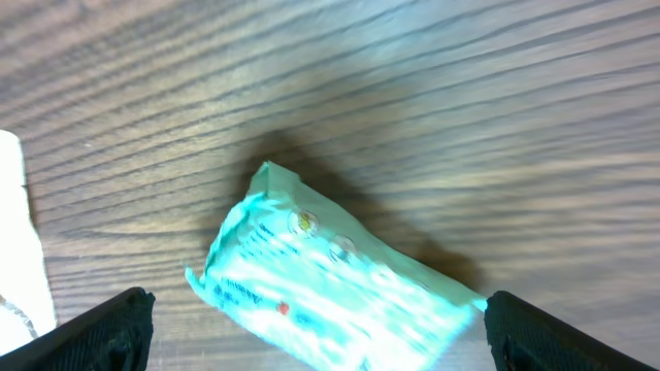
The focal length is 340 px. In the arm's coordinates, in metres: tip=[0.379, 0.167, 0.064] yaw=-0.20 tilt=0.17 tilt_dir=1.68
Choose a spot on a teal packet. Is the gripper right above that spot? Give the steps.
Teal packet: pixel (322, 290)
Where the gripper would land: (332, 245)
Error right in the image: about -0.004 m
Error up in the image: about -0.022 m
Image right, in the arm's axes = (cos(yaw), sin(yaw)) = (cos(-0.20), sin(-0.20)) = (0.980, -0.199)
Image up, in the arm's axes = (-sin(yaw), cos(yaw)) = (0.199, 0.980)
Move = error right * image right + error up * image up = -0.004 * (0.980, -0.199) + (-0.022) * (0.199, 0.980) = (-0.008, -0.021) m
Target = tip + move = (0.379, 0.167) + (-0.008, -0.021) = (0.371, 0.146) m
Distance to move = sqrt((-0.008)^2 + (-0.021)^2) = 0.022 m
Lined up (within 0.02 m)? 0.022 >= 0.02, so no
